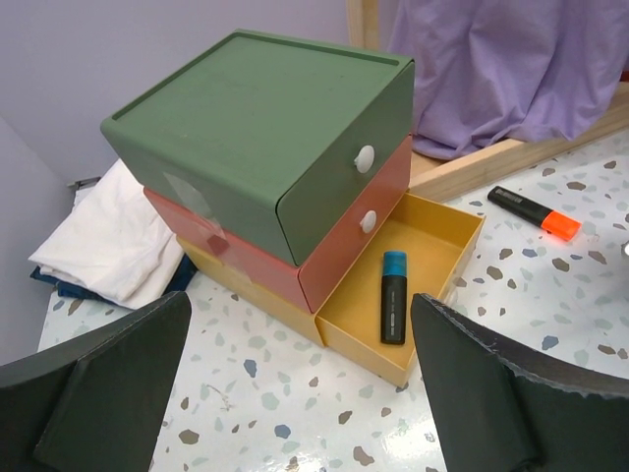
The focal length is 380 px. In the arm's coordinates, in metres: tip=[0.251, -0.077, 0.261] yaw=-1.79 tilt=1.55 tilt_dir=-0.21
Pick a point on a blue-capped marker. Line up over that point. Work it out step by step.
Blue-capped marker: pixel (393, 295)
Spot straight below the gripper: (359, 448)
Gap right in the picture: about 0.047 m
Gap up in the picture: about 0.138 m
Picture right, in the arm's axes = (cos(yaw), sin(yaw)) = (cos(-1.79), sin(-1.79)) = (-0.217, -0.976)
Picture up, in the arm's axes = (-sin(yaw), cos(yaw)) = (0.976, -0.217)
Move = gap right * picture right + gap up * picture up = 0.047 * (-0.217, -0.976) + 0.138 * (0.976, -0.217) = (0.124, -0.076) m
Goal = tip + move = (0.251, -0.077) + (0.124, -0.076) = (0.375, -0.153) m
Distance to move = sqrt(0.124^2 + (-0.076)^2) = 0.145 m
Lined up already (within 0.02 m)? 0.145 >= 0.02, so no
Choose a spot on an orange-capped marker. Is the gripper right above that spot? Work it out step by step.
Orange-capped marker: pixel (536, 209)
Spot straight below the gripper: (359, 448)
Gap right in the picture: about 0.227 m
Gap up in the picture: about 0.238 m
Picture right, in the arm's axes = (cos(yaw), sin(yaw)) = (cos(-1.79), sin(-1.79)) = (-0.217, -0.976)
Picture up, in the arm's axes = (-sin(yaw), cos(yaw)) = (0.976, -0.217)
Move = gap right * picture right + gap up * picture up = 0.227 * (-0.217, -0.976) + 0.238 * (0.976, -0.217) = (0.183, -0.273) m
Goal = tip + move = (0.251, -0.077) + (0.183, -0.273) = (0.434, -0.350) m
Distance to move = sqrt(0.183^2 + (-0.273)^2) = 0.329 m
Lined up (within 0.02 m)? 0.329 >= 0.02, so no
